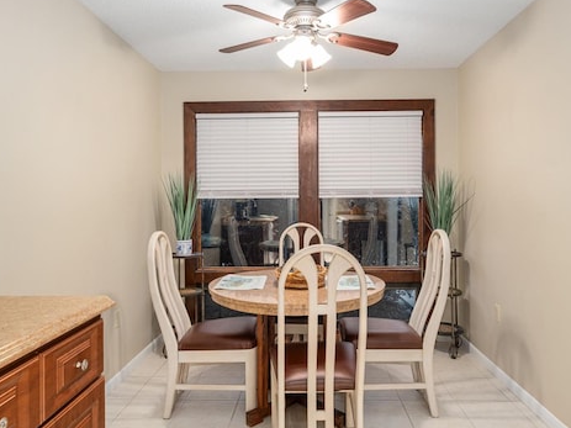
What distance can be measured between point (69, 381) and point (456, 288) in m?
3.43

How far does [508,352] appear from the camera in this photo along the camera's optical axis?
3119mm

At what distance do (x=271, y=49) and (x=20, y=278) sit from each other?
2441 millimetres

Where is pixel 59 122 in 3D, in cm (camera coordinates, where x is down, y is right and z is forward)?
(-51, -125, 257)

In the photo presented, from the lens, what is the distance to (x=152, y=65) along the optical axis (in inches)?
160

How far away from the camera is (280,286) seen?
2.06 m

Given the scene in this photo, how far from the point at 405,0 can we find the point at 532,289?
195 centimetres

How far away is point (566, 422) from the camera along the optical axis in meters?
2.40

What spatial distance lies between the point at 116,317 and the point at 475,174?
120 inches

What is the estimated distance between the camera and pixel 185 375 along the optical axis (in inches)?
116

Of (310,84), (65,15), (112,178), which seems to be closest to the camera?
(65,15)

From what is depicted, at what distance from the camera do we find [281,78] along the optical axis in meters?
4.22

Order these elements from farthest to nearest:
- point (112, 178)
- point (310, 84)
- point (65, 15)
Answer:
point (310, 84) → point (112, 178) → point (65, 15)

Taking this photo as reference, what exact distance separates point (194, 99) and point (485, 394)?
11.2 ft

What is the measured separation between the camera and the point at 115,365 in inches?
130

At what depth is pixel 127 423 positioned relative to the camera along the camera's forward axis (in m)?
2.75

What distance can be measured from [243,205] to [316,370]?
8.05ft

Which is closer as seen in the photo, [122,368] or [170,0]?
[170,0]

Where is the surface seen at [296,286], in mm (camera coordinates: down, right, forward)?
(417, 67, 2627)

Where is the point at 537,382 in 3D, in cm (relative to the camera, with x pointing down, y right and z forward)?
(102, 153, 271)

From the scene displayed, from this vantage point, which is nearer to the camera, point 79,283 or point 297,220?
point 79,283

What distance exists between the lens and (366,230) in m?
4.35
